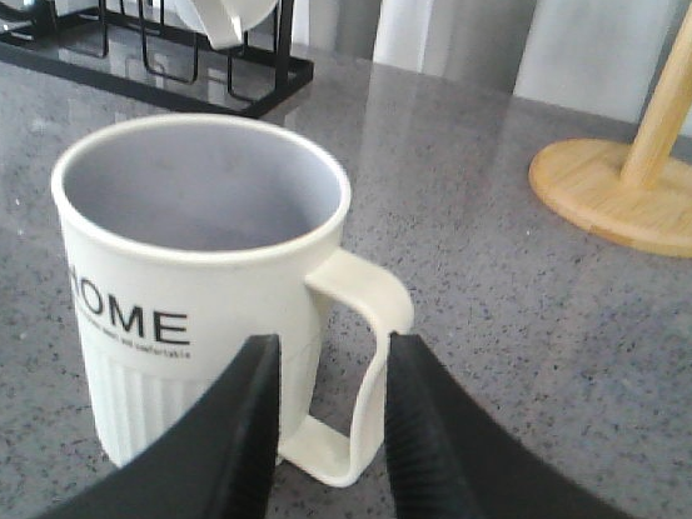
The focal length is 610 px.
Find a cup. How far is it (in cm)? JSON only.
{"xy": [202, 219], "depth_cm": 22.4}
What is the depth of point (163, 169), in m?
0.209
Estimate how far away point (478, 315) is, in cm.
29.7
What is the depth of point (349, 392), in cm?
24.8
